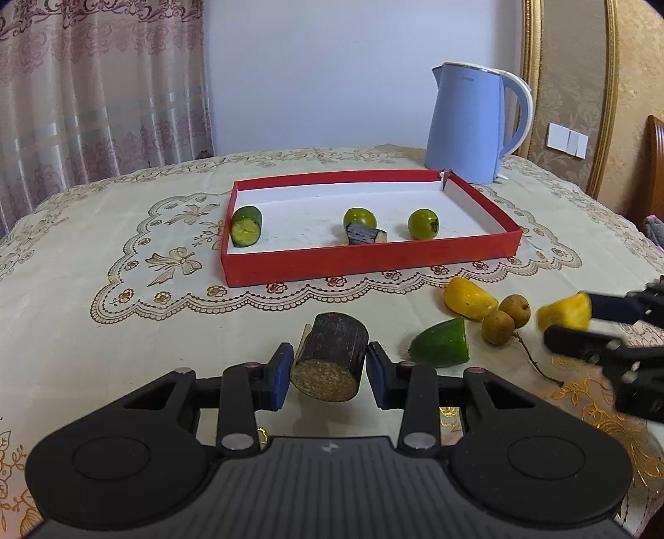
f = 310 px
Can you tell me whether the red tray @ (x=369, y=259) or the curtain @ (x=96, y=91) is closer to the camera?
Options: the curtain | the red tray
the red tray
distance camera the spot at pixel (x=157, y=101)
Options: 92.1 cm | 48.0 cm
92.1 cm
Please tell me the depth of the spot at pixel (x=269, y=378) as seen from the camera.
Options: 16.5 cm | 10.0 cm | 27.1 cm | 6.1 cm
10.0 cm
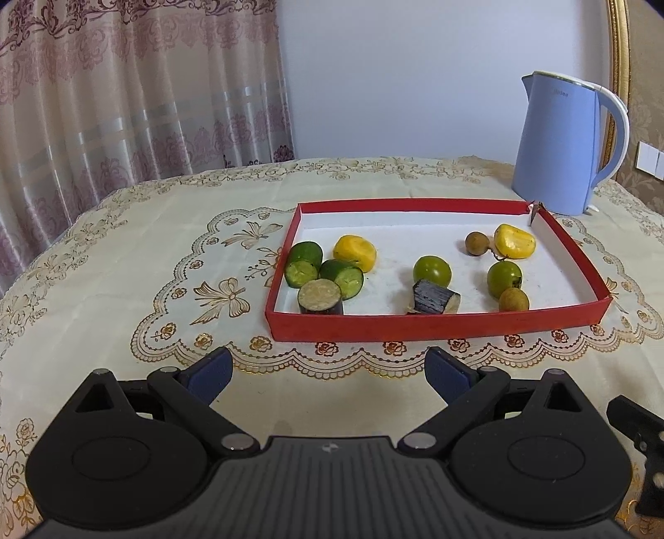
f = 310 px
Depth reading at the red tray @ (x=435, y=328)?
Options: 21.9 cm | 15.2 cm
21.9 cm
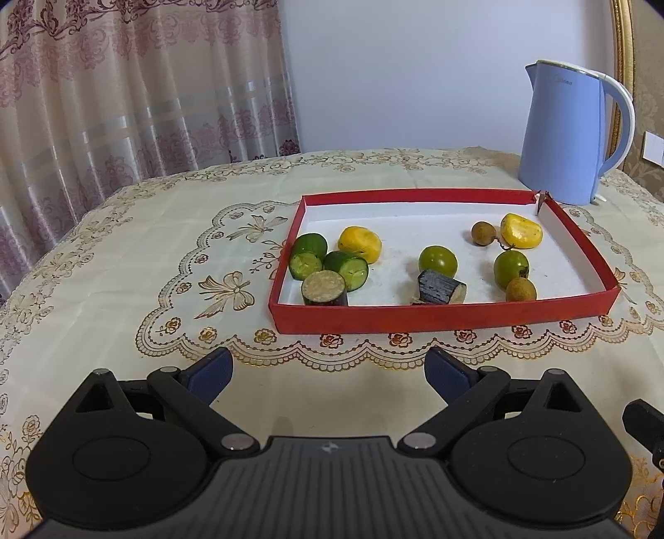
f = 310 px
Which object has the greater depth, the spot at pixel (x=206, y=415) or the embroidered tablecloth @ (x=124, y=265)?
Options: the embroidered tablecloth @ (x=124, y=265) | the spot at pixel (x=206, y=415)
the embroidered tablecloth @ (x=124, y=265)
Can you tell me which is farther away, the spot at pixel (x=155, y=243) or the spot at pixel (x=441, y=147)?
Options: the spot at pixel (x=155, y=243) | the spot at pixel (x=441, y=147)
the spot at pixel (x=441, y=147)
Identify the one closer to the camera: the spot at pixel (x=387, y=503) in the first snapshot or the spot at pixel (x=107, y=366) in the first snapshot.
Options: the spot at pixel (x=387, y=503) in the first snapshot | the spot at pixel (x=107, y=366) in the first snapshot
the spot at pixel (x=387, y=503) in the first snapshot
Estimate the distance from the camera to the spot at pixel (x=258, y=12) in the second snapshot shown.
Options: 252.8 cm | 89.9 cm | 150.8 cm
89.9 cm
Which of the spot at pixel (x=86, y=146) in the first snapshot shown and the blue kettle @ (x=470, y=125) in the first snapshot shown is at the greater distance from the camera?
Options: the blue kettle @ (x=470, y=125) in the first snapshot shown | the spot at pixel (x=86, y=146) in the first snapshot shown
the spot at pixel (x=86, y=146) in the first snapshot shown
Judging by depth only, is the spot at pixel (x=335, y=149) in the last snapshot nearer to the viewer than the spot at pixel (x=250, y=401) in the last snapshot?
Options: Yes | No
No
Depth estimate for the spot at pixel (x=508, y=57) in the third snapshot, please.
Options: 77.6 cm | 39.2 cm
77.6 cm
